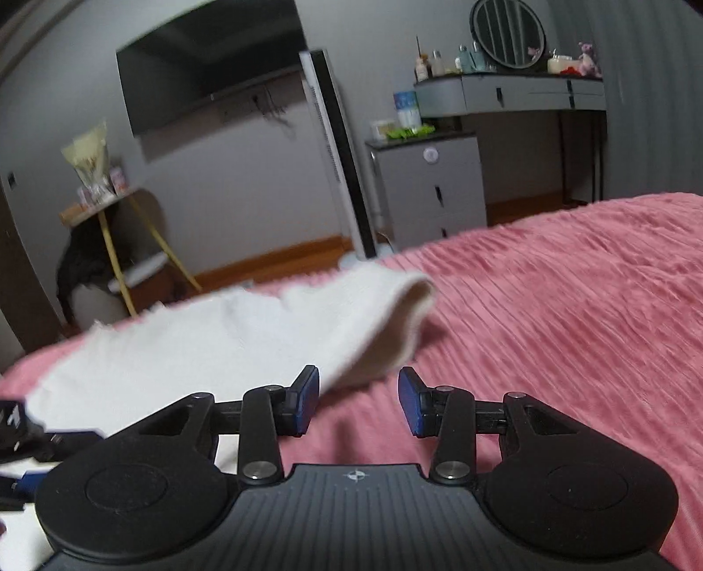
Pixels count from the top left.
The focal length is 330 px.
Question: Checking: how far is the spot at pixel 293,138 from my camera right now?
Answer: 147.4 centimeters

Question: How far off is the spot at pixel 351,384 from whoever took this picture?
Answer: 21.0 centimeters

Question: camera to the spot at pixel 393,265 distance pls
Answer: 35.0 centimeters

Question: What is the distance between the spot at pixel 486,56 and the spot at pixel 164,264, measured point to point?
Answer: 188.9 centimeters

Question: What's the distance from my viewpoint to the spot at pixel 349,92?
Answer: 129.0 centimeters

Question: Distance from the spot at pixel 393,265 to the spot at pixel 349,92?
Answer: 130.4 centimeters

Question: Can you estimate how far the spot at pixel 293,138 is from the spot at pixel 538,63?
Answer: 137.9 centimeters

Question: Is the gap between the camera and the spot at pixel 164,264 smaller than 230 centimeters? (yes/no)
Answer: yes

